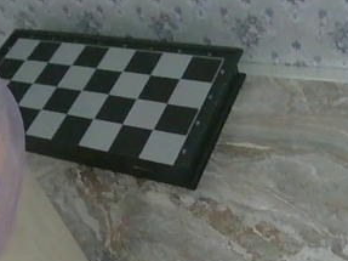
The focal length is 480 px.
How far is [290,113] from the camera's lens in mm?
556

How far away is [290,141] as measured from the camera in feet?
1.74

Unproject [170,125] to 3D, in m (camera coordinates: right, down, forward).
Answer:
(-0.004, -0.004, 0.529)

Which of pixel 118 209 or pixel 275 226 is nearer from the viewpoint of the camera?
pixel 275 226

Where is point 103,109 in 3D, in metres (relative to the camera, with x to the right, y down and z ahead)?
(-0.084, -0.024, 0.568)

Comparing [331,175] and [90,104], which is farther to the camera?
[90,104]

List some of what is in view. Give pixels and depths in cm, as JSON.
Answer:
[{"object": "chessboard", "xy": [126, 101], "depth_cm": 56.9}, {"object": "table", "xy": [343, 253], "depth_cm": 43.3}]

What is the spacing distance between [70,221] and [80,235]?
2.4cm

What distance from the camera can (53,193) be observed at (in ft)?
1.82

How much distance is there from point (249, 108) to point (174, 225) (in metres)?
0.17

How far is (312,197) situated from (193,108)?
160 mm

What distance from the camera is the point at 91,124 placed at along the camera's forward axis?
0.56 m

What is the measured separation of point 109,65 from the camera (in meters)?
0.62

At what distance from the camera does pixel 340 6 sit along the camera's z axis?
21.51 inches

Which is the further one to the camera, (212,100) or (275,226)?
(212,100)

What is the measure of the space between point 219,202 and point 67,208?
176mm

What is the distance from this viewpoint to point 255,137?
543 millimetres

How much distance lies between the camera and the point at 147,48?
2.046ft
